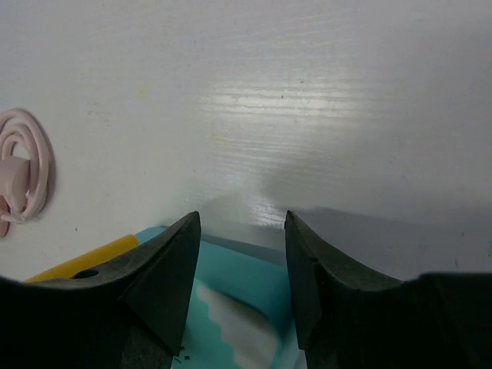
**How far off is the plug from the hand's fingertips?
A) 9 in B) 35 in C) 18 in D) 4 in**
A

